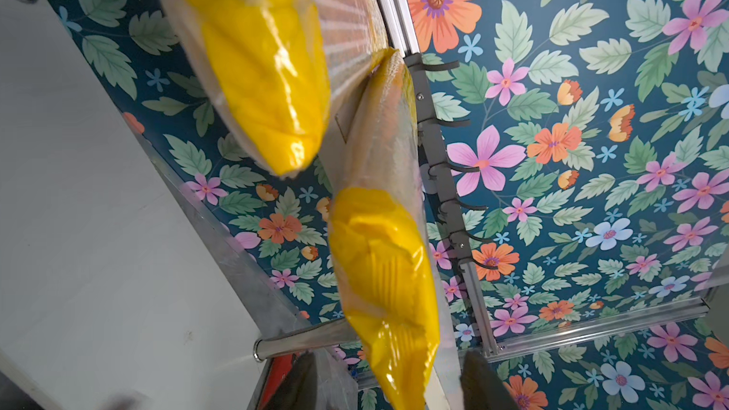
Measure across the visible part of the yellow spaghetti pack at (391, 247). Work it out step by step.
Actual size ≈ 2.6 cm
Edges: (332, 254), (426, 243)
Size in the image = √((426 - 332)² + (254 - 243)²) = 95 px
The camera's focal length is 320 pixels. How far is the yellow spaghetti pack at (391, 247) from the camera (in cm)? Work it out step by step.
Distance = focal length · actual size / size in the image = 320 · 2.6 / 95 = 8.8 cm
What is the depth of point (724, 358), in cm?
74.1
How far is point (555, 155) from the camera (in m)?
0.53
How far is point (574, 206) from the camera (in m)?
0.60
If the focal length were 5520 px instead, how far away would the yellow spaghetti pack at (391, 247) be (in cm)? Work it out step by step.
Distance = focal length · actual size / size in the image = 5520 · 2.6 / 95 = 151.1 cm
